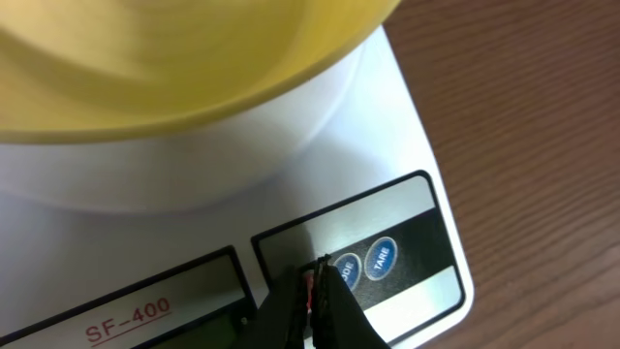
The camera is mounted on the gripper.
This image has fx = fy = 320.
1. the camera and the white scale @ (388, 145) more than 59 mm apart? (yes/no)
Yes.
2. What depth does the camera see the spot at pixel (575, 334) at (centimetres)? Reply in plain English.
The camera is separated from the spot at pixel (575, 334) by 14.7 cm.
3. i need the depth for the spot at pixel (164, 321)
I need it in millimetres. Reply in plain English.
In camera coordinates, the spot at pixel (164, 321) has a depth of 92 mm.
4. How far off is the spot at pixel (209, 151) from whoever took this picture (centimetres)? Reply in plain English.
The z-distance from the camera to the spot at pixel (209, 151) is 9.2 cm.
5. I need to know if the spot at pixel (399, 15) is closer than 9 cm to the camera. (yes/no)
No.
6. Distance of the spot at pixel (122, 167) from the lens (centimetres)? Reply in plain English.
The z-distance from the camera to the spot at pixel (122, 167) is 8.7 cm.
